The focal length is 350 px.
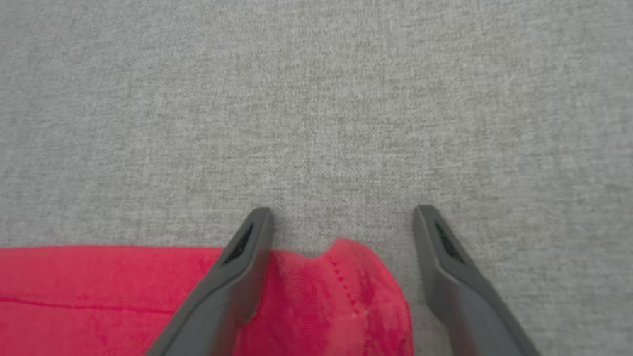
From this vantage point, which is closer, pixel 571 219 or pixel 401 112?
pixel 571 219

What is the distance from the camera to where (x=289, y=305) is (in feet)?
0.294

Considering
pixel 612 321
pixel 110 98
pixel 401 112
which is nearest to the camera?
pixel 612 321

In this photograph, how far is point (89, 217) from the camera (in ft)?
0.379

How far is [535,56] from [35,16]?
0.715ft

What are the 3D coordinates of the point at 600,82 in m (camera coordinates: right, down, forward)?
(0.078, -0.026, 0.090)

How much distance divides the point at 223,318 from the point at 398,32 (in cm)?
9.7

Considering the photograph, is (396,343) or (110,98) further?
(110,98)

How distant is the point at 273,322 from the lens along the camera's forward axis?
90 mm

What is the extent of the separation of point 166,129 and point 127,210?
29 millimetres

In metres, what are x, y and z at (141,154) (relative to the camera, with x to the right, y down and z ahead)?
(-0.057, -0.008, 0.119)

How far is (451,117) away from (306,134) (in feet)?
0.137

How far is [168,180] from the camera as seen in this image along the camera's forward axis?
0.112m

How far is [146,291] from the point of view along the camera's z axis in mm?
102

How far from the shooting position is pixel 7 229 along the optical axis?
124mm

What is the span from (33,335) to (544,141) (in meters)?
0.156

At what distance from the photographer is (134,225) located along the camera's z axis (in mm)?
109

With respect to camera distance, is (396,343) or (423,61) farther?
(423,61)

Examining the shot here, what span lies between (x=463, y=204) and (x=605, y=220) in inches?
1.31

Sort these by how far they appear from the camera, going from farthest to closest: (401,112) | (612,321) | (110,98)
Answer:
(110,98) → (401,112) → (612,321)

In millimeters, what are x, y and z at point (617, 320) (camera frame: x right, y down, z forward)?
(67, 32, 71)

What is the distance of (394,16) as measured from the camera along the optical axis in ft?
0.377

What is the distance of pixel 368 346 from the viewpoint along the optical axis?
0.079 meters
